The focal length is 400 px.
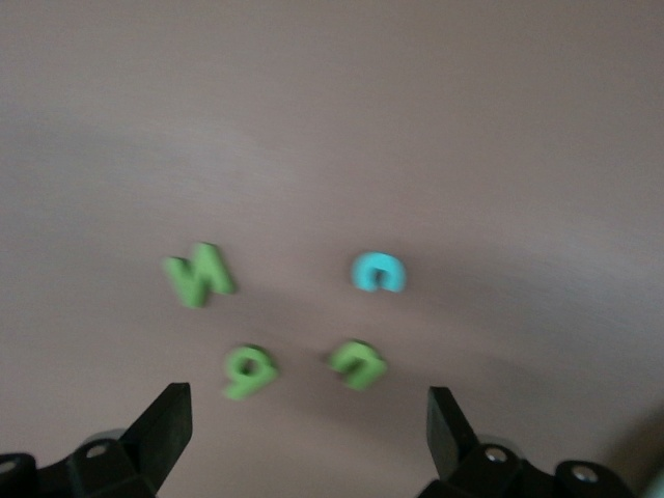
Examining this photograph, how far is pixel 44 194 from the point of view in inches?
9.49

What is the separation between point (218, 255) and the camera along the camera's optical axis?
0.788 feet

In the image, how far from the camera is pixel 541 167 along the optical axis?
9.07 inches

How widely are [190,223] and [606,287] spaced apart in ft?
0.81

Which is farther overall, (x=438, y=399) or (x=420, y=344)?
(x=420, y=344)

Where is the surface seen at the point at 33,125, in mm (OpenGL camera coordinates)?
(-180, 77, -238)

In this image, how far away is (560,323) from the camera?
0.775 ft

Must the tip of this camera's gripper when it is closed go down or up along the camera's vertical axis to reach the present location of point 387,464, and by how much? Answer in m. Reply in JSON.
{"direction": "down", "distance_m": 0.067}

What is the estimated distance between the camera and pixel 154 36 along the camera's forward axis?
0.763 ft

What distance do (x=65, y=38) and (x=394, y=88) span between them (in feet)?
0.64

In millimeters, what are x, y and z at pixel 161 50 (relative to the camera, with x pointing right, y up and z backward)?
(-102, 119, -233)

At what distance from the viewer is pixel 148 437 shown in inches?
4.69

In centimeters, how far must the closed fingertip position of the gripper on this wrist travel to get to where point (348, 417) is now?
9.0

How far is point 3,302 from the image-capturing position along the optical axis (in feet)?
0.81

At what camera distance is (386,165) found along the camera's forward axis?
233 millimetres

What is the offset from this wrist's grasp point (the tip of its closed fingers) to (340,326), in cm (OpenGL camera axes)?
(1.4, 1.9, -7.6)

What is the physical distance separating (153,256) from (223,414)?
10.6 cm

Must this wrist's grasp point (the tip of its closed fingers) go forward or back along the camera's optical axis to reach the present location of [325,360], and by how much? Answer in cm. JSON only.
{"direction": "forward", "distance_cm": 7.8}

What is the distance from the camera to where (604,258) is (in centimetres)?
23.3

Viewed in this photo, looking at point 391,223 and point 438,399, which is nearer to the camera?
point 438,399

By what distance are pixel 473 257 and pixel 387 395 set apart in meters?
0.10

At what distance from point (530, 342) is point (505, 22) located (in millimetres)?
186

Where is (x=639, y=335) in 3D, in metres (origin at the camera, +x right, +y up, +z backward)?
(0.180, -0.048, -0.235)

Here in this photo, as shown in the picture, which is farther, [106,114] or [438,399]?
[106,114]

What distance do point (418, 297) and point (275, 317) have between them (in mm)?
86
